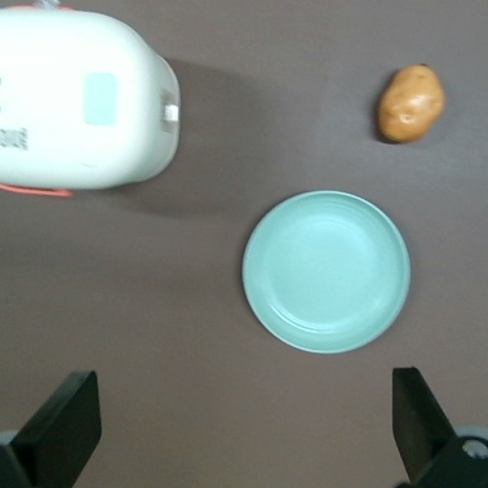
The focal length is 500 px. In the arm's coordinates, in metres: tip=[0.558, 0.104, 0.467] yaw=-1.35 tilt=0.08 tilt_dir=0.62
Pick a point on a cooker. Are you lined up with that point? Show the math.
Cooker: pixel (58, 98)
Spot straight below the gripper: (287, 215)
Gap right in the image ≈ -0.194 m
Gap up in the image ≈ 0.125 m
Image right, in the arm's axes = (cos(yaw), sin(yaw)) = (cos(-1.35), sin(-1.35)) = (0.219, -0.976)
Image up, in the arm's axes = (-sin(yaw), cos(yaw)) = (0.976, 0.219)
Move = gap right × image right + gap up × image up = -0.194 × (0.219, -0.976) + 0.125 × (0.976, 0.219) = (0.080, 0.217) m
Goal = tip + move = (0.558, 0.104) + (0.080, 0.217) = (0.638, 0.321) m
Length of the move = √(0.080² + 0.217²) = 0.231 m
Lined up (within 0.02 m)? 0.231 ≥ 0.02, so no
